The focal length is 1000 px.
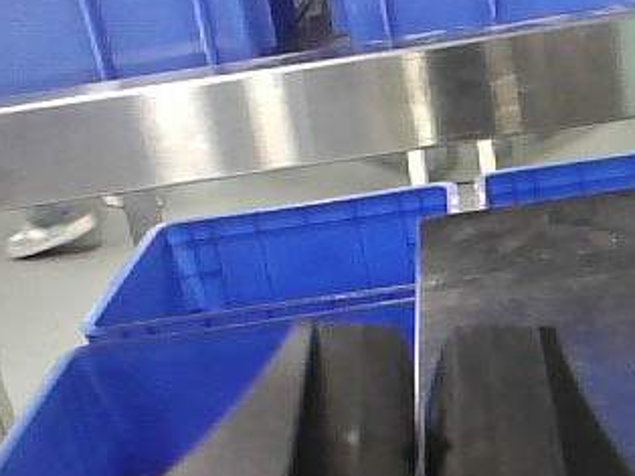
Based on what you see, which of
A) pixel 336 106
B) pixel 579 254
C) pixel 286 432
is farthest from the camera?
pixel 336 106

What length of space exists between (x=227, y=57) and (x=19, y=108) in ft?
0.406

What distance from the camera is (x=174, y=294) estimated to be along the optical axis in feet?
4.486

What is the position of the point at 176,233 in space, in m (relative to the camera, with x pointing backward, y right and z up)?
(-1.388, -0.191, 0.007)

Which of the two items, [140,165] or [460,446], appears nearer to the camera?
[460,446]

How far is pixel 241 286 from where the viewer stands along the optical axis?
1402mm

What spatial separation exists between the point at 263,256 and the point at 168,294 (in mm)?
139

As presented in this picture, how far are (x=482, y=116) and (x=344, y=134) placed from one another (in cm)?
8.0

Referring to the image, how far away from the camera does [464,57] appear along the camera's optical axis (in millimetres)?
551

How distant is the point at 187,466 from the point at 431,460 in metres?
0.023

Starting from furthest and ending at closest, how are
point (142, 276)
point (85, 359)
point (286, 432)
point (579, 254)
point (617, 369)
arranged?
point (142, 276)
point (85, 359)
point (579, 254)
point (617, 369)
point (286, 432)

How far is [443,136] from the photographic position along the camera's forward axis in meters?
0.573

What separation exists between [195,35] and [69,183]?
116mm

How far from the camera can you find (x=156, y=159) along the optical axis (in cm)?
59.6

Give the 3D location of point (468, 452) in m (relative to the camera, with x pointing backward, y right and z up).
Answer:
(-0.093, 0.014, -0.020)

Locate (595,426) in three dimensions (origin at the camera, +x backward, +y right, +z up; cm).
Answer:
(-9.8, 2.7, -1.8)

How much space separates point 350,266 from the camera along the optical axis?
4.597 feet

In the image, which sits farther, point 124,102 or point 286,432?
point 124,102

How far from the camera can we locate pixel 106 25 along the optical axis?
2.013 ft

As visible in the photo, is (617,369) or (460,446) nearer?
(460,446)

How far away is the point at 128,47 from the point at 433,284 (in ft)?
0.812

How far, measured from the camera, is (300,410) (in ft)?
0.319

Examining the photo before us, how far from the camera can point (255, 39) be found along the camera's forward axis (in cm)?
61.2
